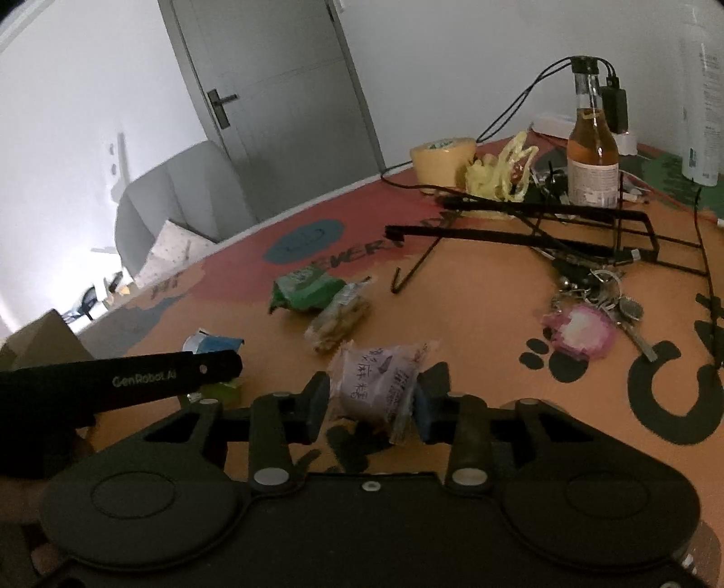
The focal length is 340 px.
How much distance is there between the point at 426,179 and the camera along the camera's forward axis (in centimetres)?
36.9

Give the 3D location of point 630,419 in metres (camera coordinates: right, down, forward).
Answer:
(0.125, 0.058, 0.120)

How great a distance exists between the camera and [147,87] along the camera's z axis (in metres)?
1.234

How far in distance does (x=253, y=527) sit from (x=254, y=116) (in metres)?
1.896

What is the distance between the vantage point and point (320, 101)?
1.605 m

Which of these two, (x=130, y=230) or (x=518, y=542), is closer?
(x=518, y=542)

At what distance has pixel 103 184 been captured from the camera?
1.356 metres

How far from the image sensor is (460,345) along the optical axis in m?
0.193

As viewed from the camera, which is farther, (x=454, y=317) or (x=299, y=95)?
(x=299, y=95)

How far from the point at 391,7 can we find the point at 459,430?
4.536 feet

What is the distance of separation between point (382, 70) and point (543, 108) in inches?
37.85

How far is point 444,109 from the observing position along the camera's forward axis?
1.011 m

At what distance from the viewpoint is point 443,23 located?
28.76 inches

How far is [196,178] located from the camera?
899mm

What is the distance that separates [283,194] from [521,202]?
1735 millimetres

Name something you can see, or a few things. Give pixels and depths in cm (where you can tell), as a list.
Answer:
- black wire stand [542, 230]
- tape roll [443, 158]: 34.2 cm
- clear cracker packet [339, 316]
- bottle [592, 149]: 22.2 cm
- pale purple snack packet [377, 377]: 13.2 cm
- pink fob [584, 330]: 16.6 cm

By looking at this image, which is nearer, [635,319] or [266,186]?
[635,319]

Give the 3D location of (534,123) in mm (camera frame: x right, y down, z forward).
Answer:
(288, -310, 491)
